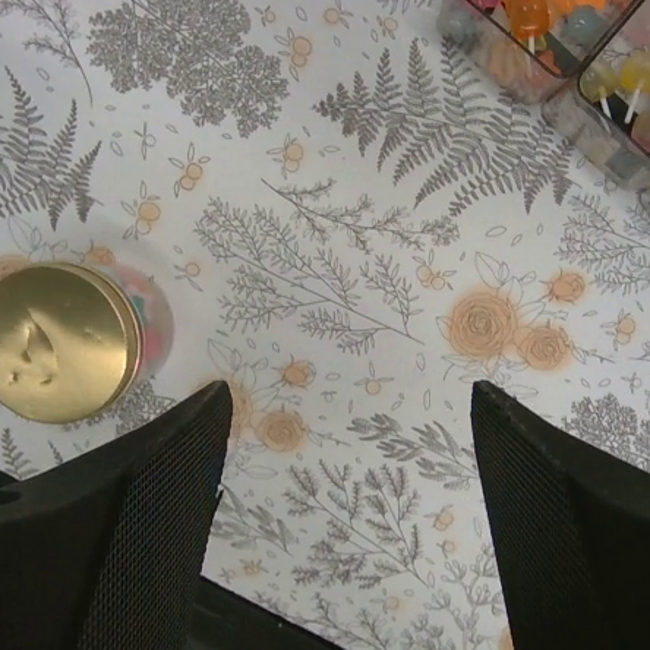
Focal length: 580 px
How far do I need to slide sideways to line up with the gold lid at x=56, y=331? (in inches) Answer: Left: 5.9 in
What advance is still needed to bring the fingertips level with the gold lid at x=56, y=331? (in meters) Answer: 0.098 m
